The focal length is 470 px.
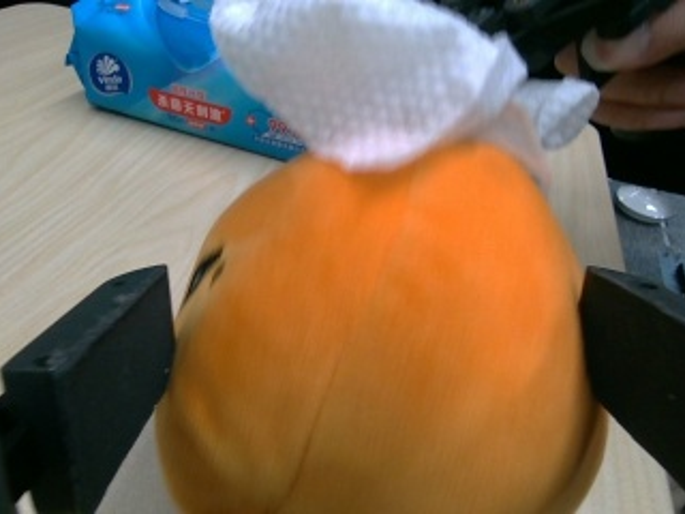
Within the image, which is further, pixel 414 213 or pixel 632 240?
pixel 632 240

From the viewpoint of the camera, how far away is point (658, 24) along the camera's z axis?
0.145 meters

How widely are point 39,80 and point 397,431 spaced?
419mm

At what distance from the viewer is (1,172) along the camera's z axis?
0.884 ft

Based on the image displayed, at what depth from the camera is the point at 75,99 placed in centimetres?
34.4

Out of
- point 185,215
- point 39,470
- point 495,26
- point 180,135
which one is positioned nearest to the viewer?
point 39,470

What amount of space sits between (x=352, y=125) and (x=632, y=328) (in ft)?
0.224

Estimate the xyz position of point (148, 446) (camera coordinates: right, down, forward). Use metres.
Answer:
(-0.069, 0.068, 0.164)

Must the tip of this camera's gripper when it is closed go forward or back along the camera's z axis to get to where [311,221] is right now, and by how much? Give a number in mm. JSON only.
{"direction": "back", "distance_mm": 25}

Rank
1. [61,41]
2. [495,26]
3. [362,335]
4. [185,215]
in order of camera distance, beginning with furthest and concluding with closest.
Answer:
[61,41] > [185,215] > [495,26] > [362,335]

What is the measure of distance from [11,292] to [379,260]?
20.0cm

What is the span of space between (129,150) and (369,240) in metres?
0.267

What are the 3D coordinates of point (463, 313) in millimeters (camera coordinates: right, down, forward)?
(21, 10, 82)

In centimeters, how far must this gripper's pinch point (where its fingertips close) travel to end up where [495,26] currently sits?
9.5

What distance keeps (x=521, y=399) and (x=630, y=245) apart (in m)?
1.509

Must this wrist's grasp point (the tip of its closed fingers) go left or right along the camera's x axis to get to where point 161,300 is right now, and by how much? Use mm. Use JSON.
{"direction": "left", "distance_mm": 40}

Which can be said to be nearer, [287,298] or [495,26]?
[287,298]

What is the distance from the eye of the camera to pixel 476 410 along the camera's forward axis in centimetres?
6.8

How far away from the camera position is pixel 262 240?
0.083m

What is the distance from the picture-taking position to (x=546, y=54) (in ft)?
0.494

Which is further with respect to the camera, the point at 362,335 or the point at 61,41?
the point at 61,41

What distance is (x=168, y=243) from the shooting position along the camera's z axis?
9.43 inches

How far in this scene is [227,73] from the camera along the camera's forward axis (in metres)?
0.278

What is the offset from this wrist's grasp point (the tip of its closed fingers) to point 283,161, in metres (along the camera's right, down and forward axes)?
(-0.046, -0.071, 0.194)

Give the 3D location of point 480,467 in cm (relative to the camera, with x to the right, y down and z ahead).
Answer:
(2.0, 3.0, 6.7)

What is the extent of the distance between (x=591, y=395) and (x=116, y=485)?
14.8cm

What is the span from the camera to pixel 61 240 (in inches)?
9.18
